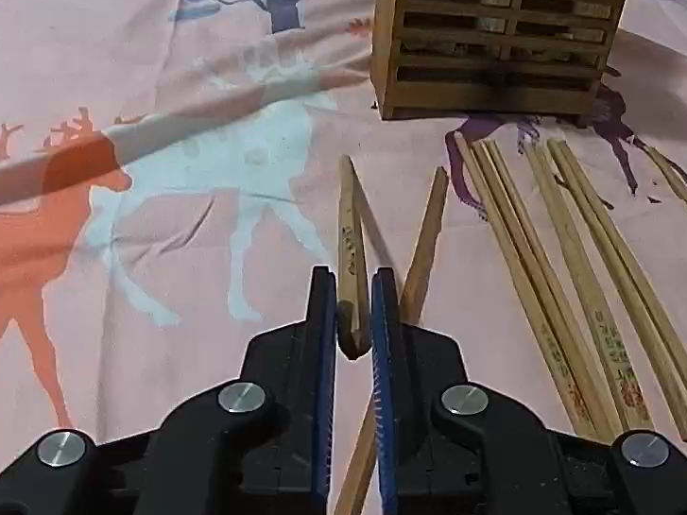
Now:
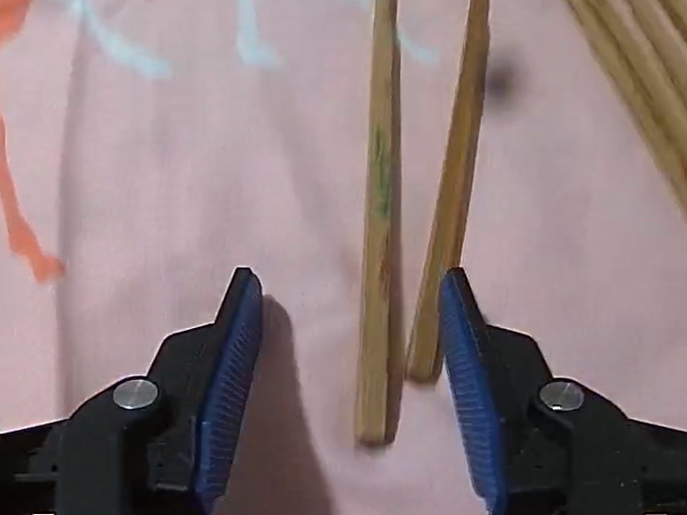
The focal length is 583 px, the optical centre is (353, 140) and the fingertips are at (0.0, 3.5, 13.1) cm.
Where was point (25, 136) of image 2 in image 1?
[70, 360]
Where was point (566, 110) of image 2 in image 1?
[483, 348]
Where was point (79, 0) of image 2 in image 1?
[109, 251]
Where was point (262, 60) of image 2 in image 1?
[245, 316]
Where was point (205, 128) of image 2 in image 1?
[201, 367]
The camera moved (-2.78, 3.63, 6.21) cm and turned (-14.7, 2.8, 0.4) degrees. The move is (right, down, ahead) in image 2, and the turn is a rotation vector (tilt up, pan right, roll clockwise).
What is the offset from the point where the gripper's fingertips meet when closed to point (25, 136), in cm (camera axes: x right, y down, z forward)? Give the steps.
Same point in image 1: (70, 360)
Lens distortion: too large to triangulate
Depth: about 14.4 cm
Right of the camera: about -9.2 cm
Down from the camera: about -0.1 cm
Offset = (right, down, depth) - fingertips = (-9.2, -0.1, 14.4) - (0.0, 3.5, 13.1) = (-9.2, -3.6, 1.3) cm
Is that point where the fingertips would close? no
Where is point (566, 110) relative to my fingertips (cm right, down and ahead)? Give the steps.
Same point in image 1: (483, 348)
Lens distortion: large, but it mostly cancels out here
Without the rotation = (483, 348) rotated by (14.7, -2.8, -0.4) degrees = (448, 188)
Parallax in x = 448 - 566 = -118 px
Pixels from centre = 448 - 353 = 95 px
Depth = (focal length * move right - pixels from centre * move ahead) / parallax = (583 * (-2.78) - 95 * 6.21) / (-118) = (-1620.74 - 589.95) / (-118) = -2210.69 / (-118) = 18.7 cm
Right of the camera: about 7.2 cm
Down from the camera: about -1.0 cm
Offset = (right, down, depth) - fingertips = (7.2, -1.0, 18.7) - (0.0, 3.5, 13.1) = (7.2, -4.5, 5.6) cm
Is that point where the fingertips would close? no
